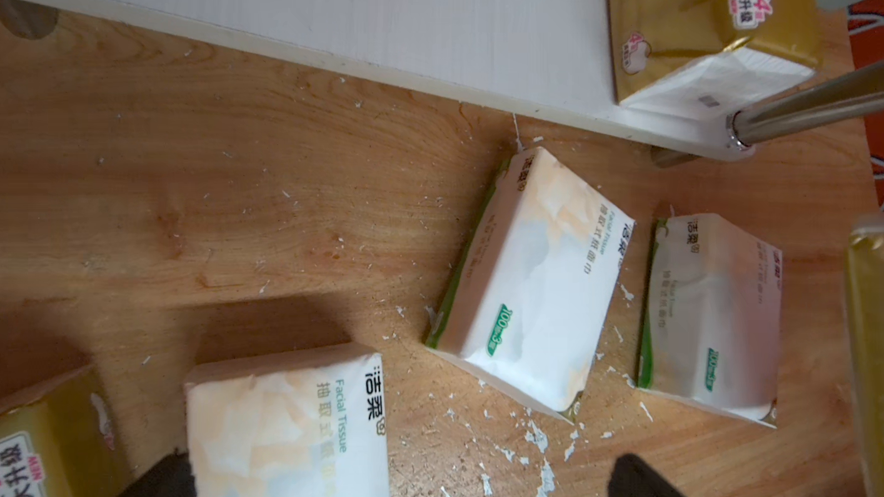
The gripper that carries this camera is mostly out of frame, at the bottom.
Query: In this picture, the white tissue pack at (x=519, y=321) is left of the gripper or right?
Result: Right
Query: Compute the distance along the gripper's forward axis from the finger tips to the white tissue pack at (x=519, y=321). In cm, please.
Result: Approximately 12.7 centimeters
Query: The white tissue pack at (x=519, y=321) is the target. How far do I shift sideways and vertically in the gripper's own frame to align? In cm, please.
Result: 7.1 centimeters right; 5.8 centimeters down
